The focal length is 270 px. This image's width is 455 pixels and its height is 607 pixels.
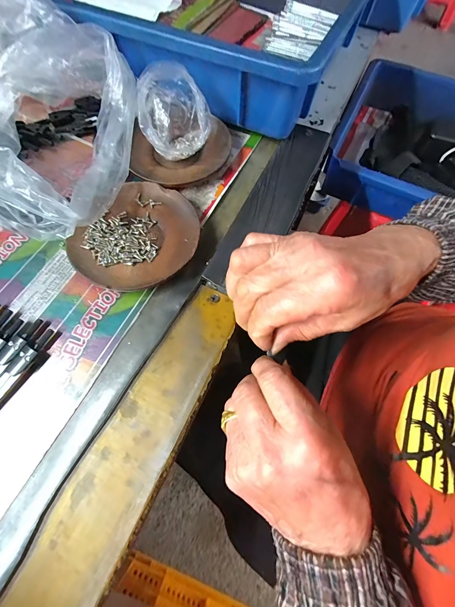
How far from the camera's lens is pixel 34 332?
0.22 metres

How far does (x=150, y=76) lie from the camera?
0.865ft

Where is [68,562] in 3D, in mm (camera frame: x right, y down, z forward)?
(-99, 161, 171)

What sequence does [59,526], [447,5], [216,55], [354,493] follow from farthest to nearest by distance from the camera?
1. [447,5]
2. [216,55]
3. [59,526]
4. [354,493]

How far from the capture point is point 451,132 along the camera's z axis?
0.48m

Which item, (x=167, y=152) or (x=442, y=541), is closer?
(x=442, y=541)

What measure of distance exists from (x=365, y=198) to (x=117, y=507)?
0.48 meters

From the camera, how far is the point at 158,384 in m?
0.21

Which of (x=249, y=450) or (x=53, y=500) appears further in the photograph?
(x=53, y=500)

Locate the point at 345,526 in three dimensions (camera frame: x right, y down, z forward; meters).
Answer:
(0.064, 0.120, 0.147)

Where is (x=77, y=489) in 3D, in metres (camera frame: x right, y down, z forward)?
(-0.101, 0.126, 0.185)

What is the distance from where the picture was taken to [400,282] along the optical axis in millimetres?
166

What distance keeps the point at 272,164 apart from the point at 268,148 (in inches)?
1.45

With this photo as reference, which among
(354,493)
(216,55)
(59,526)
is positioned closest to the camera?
(354,493)

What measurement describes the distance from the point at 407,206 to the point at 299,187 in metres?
0.22

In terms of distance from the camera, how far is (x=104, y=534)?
6.93 inches

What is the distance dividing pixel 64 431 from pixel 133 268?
0.442ft

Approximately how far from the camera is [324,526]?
14.7 centimetres

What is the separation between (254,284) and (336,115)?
31.3 centimetres

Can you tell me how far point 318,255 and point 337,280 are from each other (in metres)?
0.02

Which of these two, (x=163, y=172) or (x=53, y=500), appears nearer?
(x=53, y=500)

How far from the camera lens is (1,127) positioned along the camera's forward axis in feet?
0.88

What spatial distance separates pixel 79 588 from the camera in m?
0.17
